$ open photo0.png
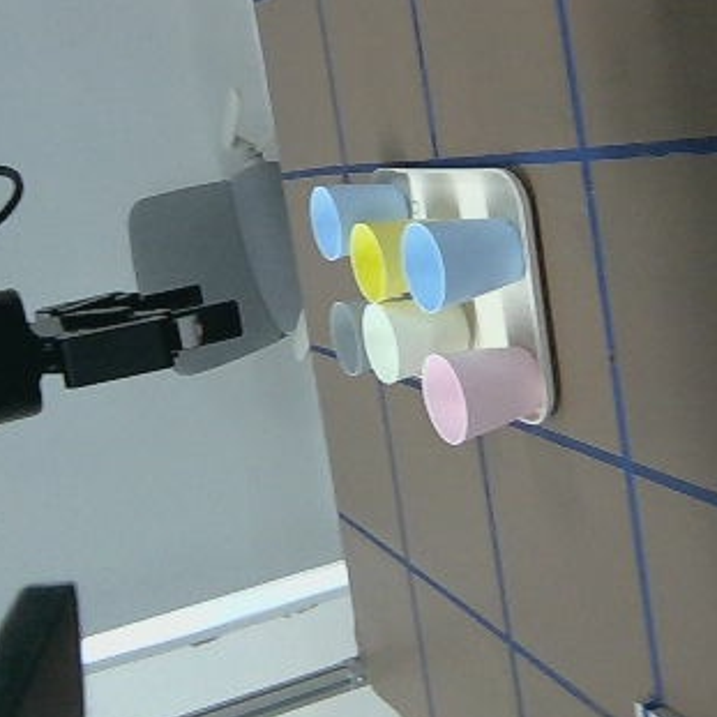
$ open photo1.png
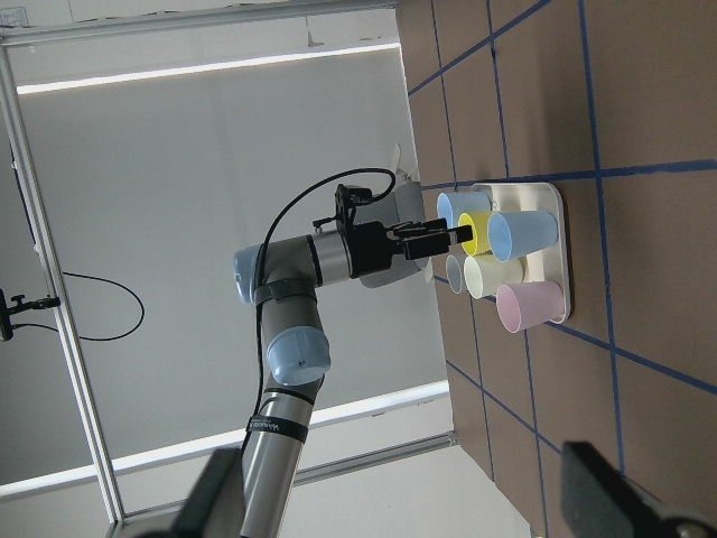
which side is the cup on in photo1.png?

Right.

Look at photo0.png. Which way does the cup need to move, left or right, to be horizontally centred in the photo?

Left.

